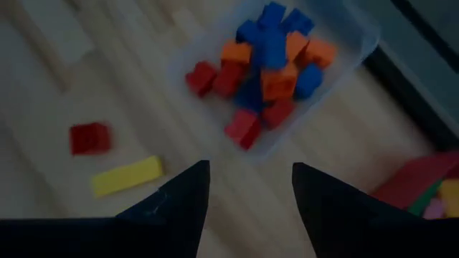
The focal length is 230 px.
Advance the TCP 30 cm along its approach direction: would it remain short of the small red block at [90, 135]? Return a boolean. False
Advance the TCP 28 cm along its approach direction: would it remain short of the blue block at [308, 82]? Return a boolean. False
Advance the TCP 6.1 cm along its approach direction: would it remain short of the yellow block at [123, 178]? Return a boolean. True
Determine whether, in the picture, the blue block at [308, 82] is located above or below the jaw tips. Above
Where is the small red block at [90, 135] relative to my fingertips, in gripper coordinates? Left: 0.161 m, down: 0.036 m, forward: 0.132 m
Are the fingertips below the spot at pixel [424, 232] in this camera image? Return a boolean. False
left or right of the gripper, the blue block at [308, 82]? Right
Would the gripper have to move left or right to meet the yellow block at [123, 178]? Left
